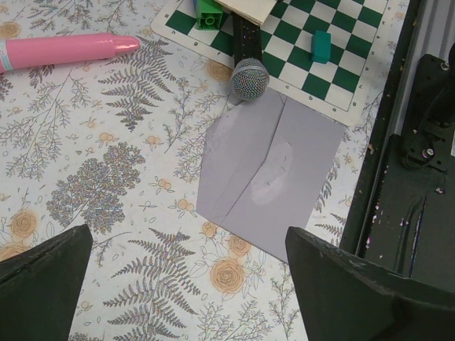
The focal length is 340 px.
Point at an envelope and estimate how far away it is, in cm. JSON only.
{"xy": [273, 141], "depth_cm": 45.4}
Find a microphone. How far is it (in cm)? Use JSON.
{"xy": [250, 78], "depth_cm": 43.3}
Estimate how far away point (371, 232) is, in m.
0.427
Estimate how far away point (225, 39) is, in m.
0.503
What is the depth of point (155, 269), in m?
0.380
